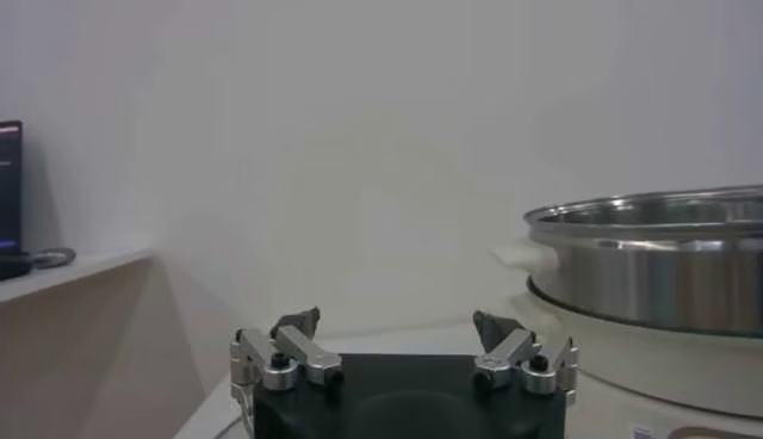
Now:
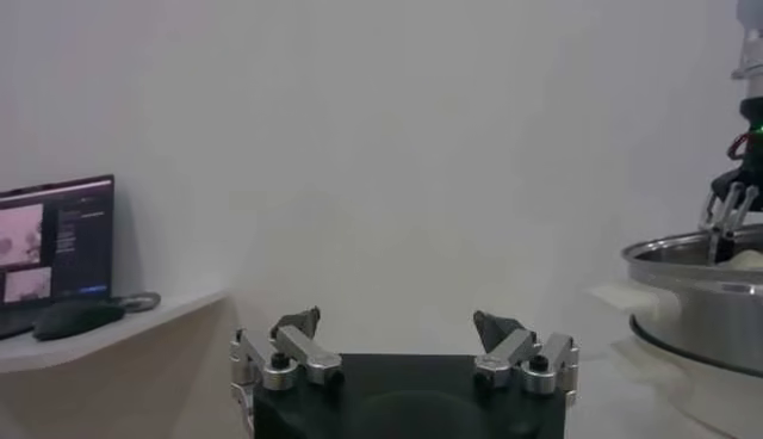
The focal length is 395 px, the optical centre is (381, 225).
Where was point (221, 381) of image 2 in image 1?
[148, 341]
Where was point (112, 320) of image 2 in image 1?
[16, 275]
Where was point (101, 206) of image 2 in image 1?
[8, 156]
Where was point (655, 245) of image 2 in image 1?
[556, 210]
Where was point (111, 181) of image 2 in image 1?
[18, 129]
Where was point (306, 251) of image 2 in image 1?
[238, 210]
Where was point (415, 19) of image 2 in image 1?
out of view
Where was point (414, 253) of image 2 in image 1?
[347, 215]
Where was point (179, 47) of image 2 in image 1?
out of view
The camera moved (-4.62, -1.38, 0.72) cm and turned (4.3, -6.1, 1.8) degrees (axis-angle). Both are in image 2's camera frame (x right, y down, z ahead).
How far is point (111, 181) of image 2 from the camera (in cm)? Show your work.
Match in image 1: (18, 129)
Lens distortion: small
Corrected for the turn = (18, 129) rotated by (-4.3, 6.1, -1.8) degrees = (91, 176)
Parallax in x = 91 − 111 = -20 px
Pixels from centre = 91 − 381 = -290 px
Depth = (focal length × move right − pixels from centre × move ahead) / parallax = (395 × (-4.62) − (-290) × 0.72) / (-20) = (-1824.9 − (-208.8)) / (-20) = -1616.1 / (-20) = 80.8 cm
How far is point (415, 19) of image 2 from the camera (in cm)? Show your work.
Match in image 1: out of view, so can't triangulate
Depth ≈ 70.8 cm
